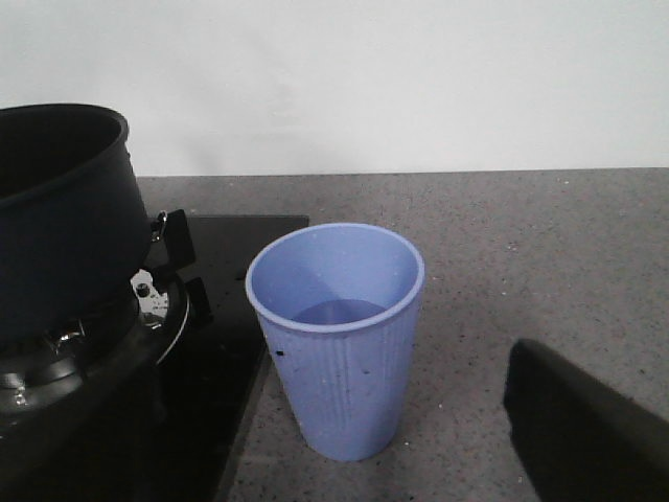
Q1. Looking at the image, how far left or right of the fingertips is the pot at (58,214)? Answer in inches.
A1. 5.4 in to the left.

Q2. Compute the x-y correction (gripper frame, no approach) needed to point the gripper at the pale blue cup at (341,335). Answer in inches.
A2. 0.1 in to the right, 1.4 in down.

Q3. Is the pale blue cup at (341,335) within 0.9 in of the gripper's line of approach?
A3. No.

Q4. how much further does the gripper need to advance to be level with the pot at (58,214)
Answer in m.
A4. 0.146 m.

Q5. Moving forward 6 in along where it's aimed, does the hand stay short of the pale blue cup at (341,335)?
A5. No.

